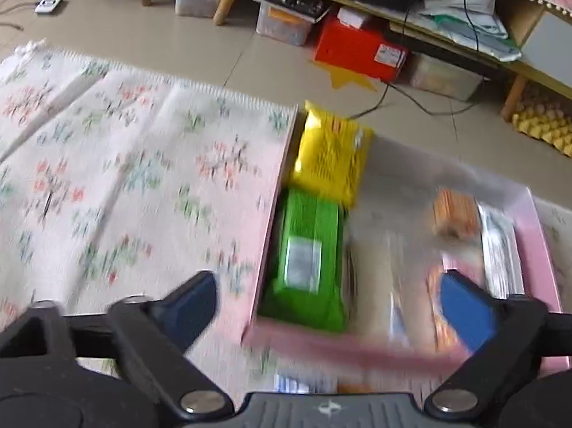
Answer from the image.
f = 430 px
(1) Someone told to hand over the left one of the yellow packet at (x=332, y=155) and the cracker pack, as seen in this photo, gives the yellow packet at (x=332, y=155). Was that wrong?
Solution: no
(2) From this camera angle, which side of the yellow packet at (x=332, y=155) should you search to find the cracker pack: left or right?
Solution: right
